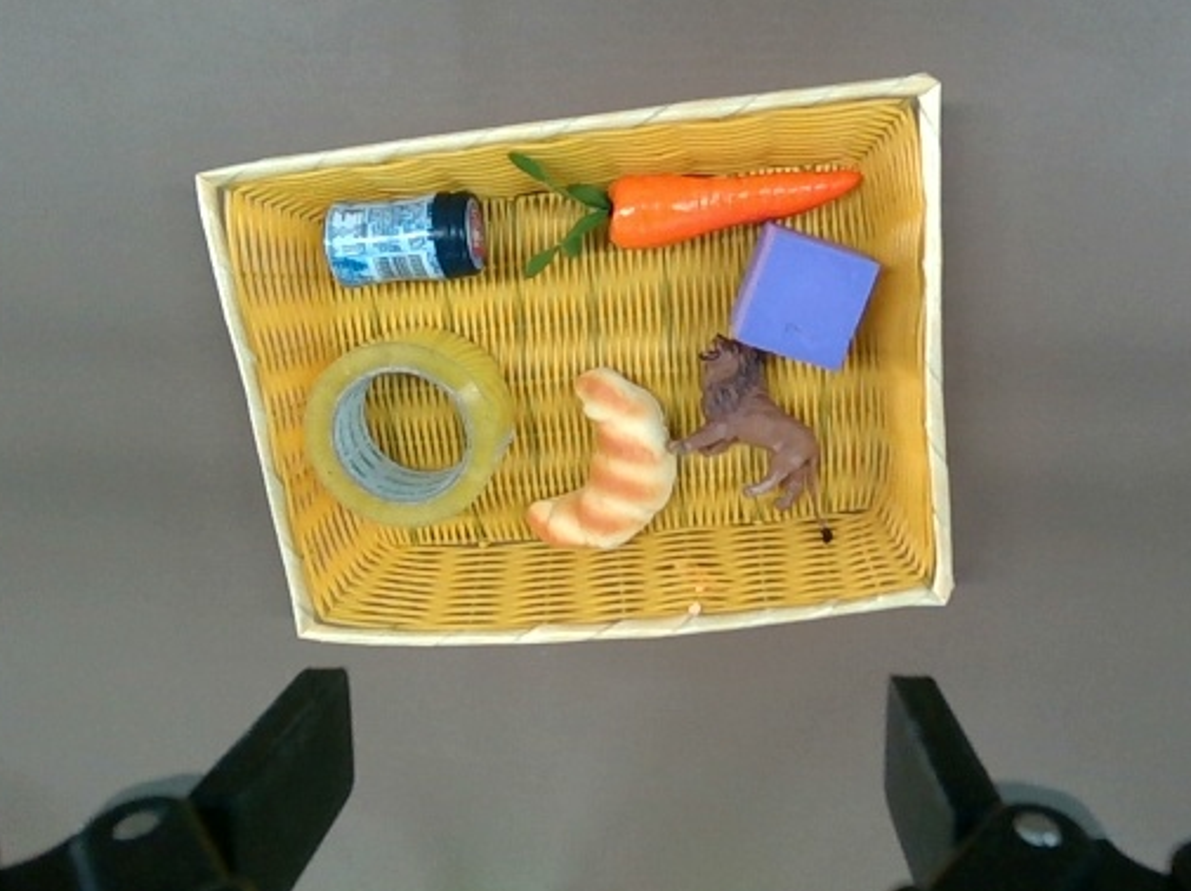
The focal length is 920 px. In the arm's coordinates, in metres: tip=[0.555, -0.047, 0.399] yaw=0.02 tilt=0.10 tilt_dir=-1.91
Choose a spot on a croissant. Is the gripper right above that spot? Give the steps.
Croissant: pixel (630, 477)
Spot straight below the gripper: (686, 325)
Offset right in the picture ≈ -0.034 m
Offset up in the picture ≈ -0.087 m
Picture right, in the arm's axes = (cos(yaw), sin(yaw)) = (cos(0.02), sin(0.02)) = (1.000, 0.020)
Picture up, in the arm's axes = (-sin(yaw), cos(yaw)) = (-0.020, 1.000)
Move = offset right * picture right + offset up * picture up = -0.034 * (1.000, 0.020) + (-0.087) * (-0.020, 1.000) = (-0.032, -0.088) m
New position = tip + move = (0.555, -0.047) + (-0.032, -0.088) = (0.523, -0.135) m
Distance to move = sqrt((-0.032)^2 + (-0.088)^2) = 0.094 m
Lined up (within 0.02 m)? 0.094 >= 0.02, so no
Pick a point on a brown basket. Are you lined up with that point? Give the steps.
Brown basket: pixel (720, 562)
Spot straight below the gripper: (686, 325)
Offset right in the picture ≈ 0.019 m
Offset up in the picture ≈ -0.145 m
Picture right, in the arm's axes = (cos(yaw), sin(yaw)) = (cos(0.02), sin(0.02)) = (1.000, 0.020)
Picture up, in the arm's axes = (-sin(yaw), cos(yaw)) = (-0.020, 1.000)
Move = offset right * picture right + offset up * picture up = 0.019 * (1.000, 0.020) + (-0.145) * (-0.020, 1.000) = (0.022, -0.145) m
New position = tip + move = (0.555, -0.047) + (0.022, -0.145) = (0.577, -0.192) m
Distance to move = sqrt(0.022^2 + (-0.145)^2) = 0.147 m
Lined up (within 0.02 m)? 0.147 >= 0.02, so no
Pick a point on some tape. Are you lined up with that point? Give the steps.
Tape: pixel (359, 472)
Spot straight below the gripper: (686, 325)
Offset right in the picture ≈ -0.194 m
Offset up in the picture ≈ -0.082 m
Picture right, in the arm's axes = (cos(yaw), sin(yaw)) = (cos(0.02), sin(0.02)) = (1.000, 0.020)
Picture up, in the arm's axes = (-sin(yaw), cos(yaw)) = (-0.020, 1.000)
Move = offset right * picture right + offset up * picture up = -0.194 * (1.000, 0.020) + (-0.082) * (-0.020, 1.000) = (-0.192, -0.086) m
New position = tip + move = (0.555, -0.047) + (-0.192, -0.086) = (0.363, -0.133) m
Distance to move = sqrt((-0.192)^2 + (-0.086)^2) = 0.210 m
Lined up (within 0.02 m)? 0.210 >= 0.02, so no
